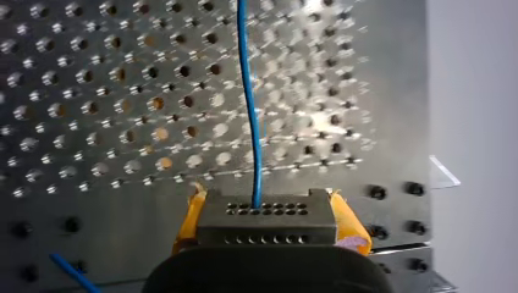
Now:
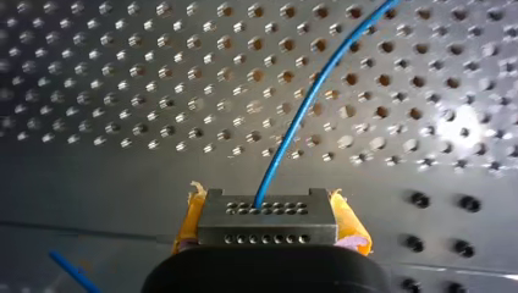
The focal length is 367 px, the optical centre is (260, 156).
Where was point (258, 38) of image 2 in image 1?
out of view
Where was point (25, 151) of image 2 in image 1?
out of view
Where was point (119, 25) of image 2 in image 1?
out of view
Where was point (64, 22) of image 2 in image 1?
out of view
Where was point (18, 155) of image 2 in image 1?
out of view
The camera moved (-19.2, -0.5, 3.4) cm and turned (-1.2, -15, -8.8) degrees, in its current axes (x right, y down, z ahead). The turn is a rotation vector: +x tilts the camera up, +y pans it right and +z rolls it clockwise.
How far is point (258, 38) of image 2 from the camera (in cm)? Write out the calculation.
In image 1: out of view, so can't triangulate
Depth ~ 23.4 cm
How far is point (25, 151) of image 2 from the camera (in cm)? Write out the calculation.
In image 1: out of view, so can't triangulate
Depth ~ 27.0 cm
